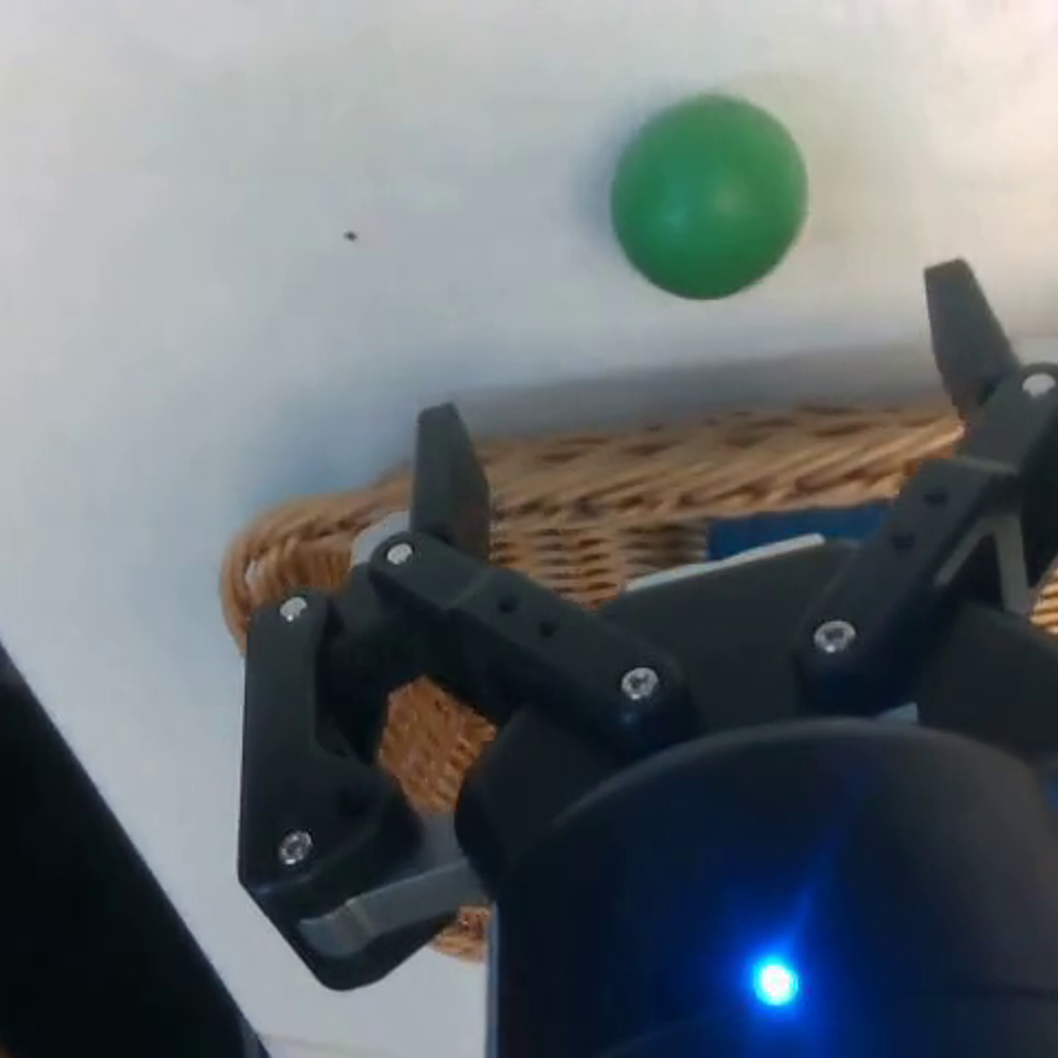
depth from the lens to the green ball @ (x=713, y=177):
0.286 m
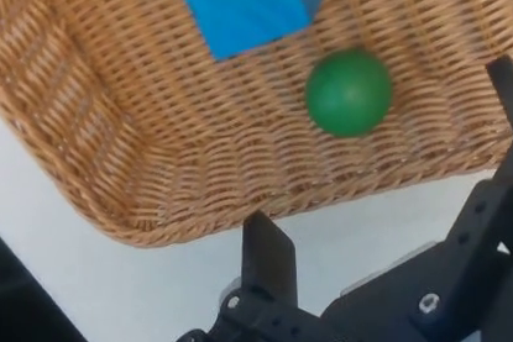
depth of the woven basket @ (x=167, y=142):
0.450 m
